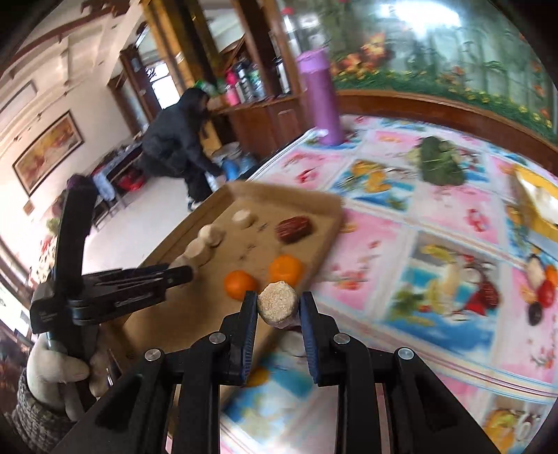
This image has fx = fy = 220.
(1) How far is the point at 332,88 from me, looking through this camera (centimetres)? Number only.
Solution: 33.9
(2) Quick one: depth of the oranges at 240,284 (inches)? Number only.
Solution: 8.0
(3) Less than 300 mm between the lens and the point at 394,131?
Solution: No
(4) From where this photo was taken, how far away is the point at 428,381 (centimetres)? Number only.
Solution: 4.3
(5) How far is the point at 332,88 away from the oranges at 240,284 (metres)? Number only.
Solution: 0.401
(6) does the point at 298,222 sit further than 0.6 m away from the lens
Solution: No
